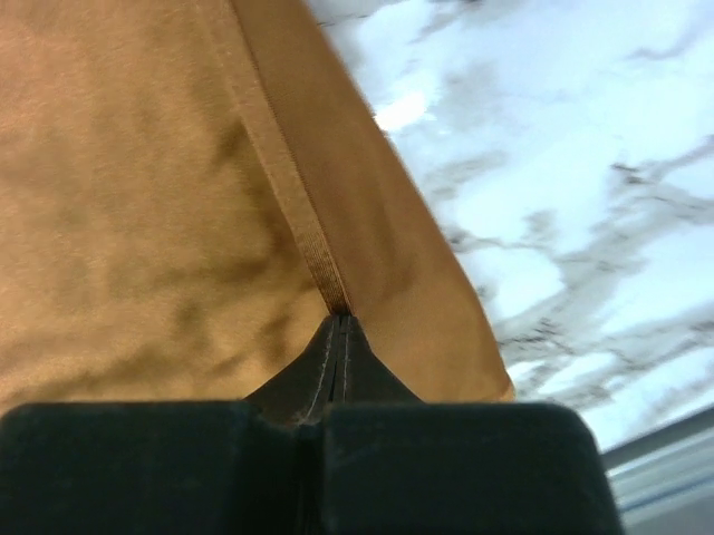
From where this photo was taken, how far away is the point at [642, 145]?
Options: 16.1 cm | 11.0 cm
16.1 cm
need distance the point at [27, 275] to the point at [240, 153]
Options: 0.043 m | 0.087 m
0.087 m
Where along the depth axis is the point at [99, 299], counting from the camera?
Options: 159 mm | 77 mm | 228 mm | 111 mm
159 mm
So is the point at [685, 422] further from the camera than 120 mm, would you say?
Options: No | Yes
Yes
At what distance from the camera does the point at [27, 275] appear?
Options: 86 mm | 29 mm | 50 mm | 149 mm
149 mm
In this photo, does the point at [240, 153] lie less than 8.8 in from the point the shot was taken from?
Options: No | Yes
Yes
